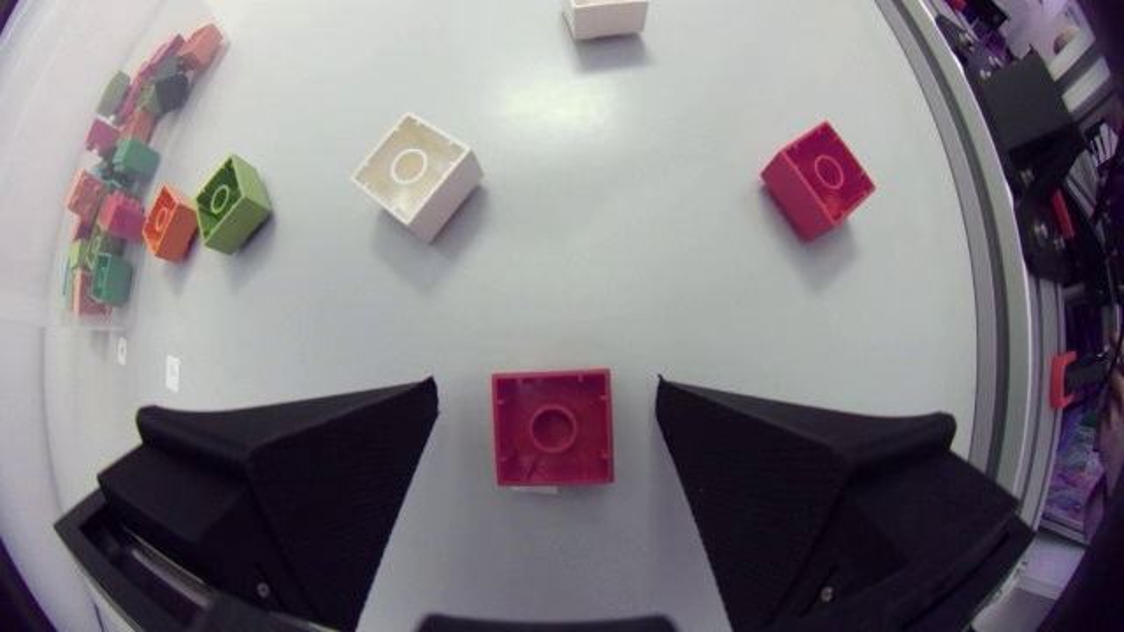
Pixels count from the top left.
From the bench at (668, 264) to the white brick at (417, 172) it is 3.5 inches.
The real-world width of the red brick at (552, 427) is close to 1.2 inches.
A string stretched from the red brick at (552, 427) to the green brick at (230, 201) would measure 6.4 inches.
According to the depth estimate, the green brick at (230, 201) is 5.2 inches from the camera.
